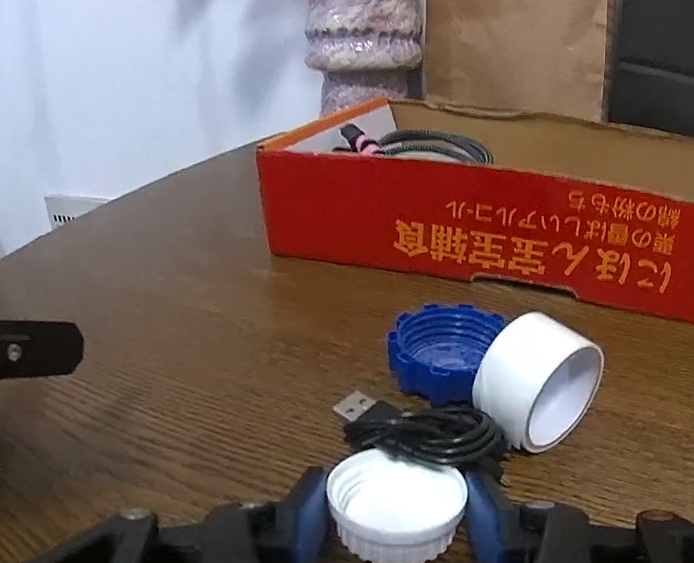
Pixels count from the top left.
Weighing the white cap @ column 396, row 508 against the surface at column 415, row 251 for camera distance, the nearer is the white cap @ column 396, row 508.
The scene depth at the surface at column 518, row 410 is 16 cm.
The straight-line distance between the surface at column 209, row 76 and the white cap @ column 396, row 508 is 81 cm.
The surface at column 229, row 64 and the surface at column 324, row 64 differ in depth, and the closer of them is the surface at column 324, row 64.
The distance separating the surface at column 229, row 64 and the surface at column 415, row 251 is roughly 61 cm.
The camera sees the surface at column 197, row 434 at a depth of 20 cm.
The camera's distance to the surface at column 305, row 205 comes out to 32 cm.
